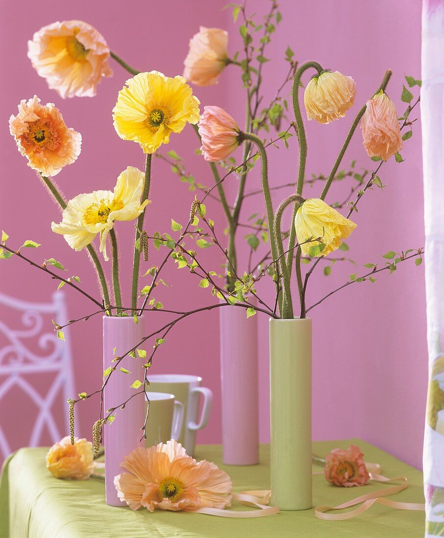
Compute the depth of point (53, 150) in camera coordinates.
(1) 120 cm
(2) 226 cm
(3) 63 cm
(1)

I'm wondering how far the cylindrical pink vase at (119, 394) is from the hairy flower stem at (301, 161).
(1) 18 cm
(2) 10 cm
(3) 32 cm
(3)

How much more remote from the camera is point (325, 153) than the hairy flower stem at (301, 161)?
(1) 54 cm
(2) 111 cm
(1)

Give me the range from the camera to the green mug at (163, 418).
(1) 37 cm
(2) 19 cm
(3) 133 cm
(4) 70 cm
(3)

